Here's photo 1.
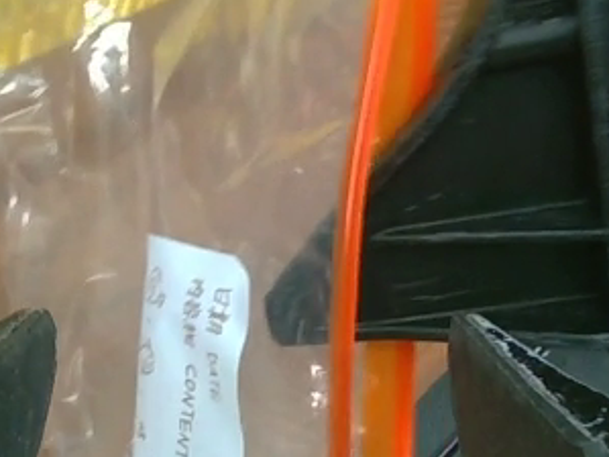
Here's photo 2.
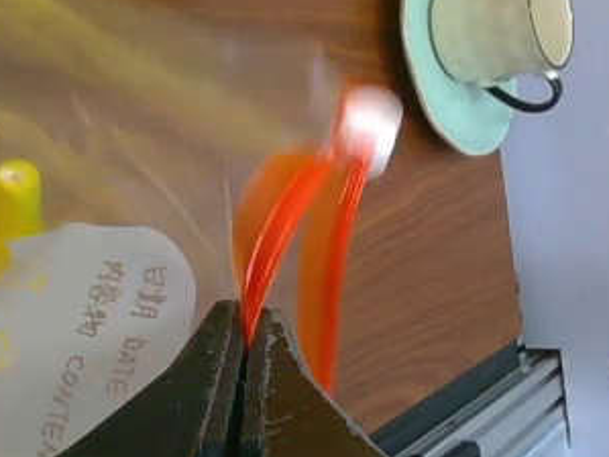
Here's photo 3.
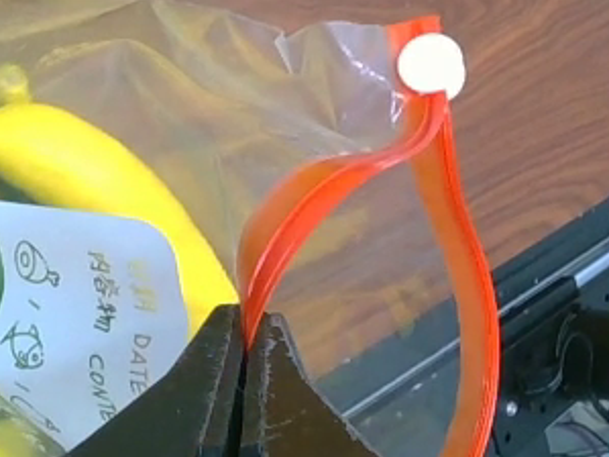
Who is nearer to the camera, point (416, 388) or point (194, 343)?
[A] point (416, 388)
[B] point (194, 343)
B
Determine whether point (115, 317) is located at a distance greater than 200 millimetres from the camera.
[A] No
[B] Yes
B
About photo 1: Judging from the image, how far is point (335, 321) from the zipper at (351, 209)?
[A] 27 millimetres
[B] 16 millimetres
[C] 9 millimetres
A
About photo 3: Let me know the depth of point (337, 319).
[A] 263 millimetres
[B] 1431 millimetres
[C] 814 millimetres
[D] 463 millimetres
D
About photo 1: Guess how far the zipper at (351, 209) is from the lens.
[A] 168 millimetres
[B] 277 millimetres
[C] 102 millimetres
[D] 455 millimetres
A
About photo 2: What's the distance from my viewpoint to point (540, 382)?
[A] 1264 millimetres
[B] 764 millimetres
B
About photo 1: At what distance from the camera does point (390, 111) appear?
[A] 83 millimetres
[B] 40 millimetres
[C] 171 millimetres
C
